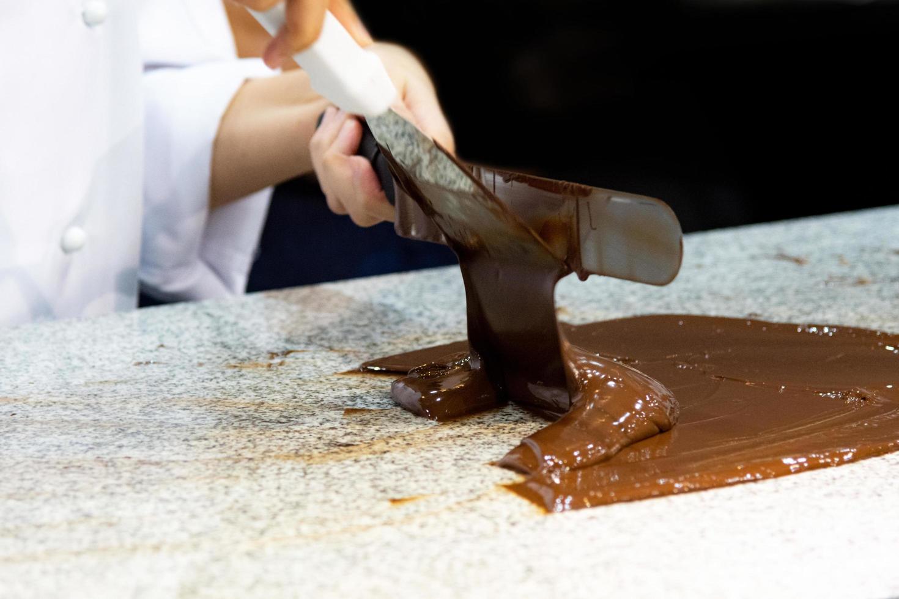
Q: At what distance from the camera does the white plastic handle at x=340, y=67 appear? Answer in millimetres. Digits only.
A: 1009
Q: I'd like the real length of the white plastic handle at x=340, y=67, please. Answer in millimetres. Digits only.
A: 120
